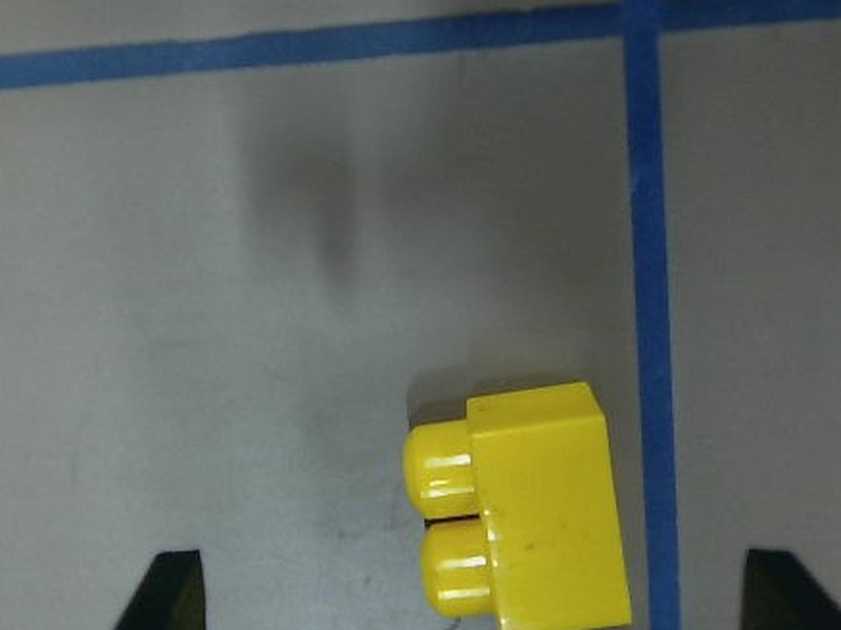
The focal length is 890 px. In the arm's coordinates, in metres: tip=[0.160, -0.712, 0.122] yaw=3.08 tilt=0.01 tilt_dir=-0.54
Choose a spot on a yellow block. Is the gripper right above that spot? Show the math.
Yellow block: pixel (534, 563)
Where the gripper would land: (458, 407)
Gap right in the picture ~ 0.020 m
Gap up in the picture ~ -0.041 m
Picture right, in the arm's axes = (cos(yaw), sin(yaw)) = (cos(3.08), sin(3.08)) = (-0.998, 0.062)
Picture up, in the arm's axes = (-sin(yaw), cos(yaw)) = (-0.062, -0.998)
Move = gap right * picture right + gap up * picture up = 0.020 * (-0.998, 0.062) + (-0.041) * (-0.062, -0.998) = (-0.017, 0.042) m
Goal = tip + move = (0.160, -0.712) + (-0.017, 0.042) = (0.143, -0.670) m
Distance to move = sqrt((-0.017)**2 + 0.042**2) = 0.045 m
Lined up (within 0.02 m)? 0.045 >= 0.02, so no
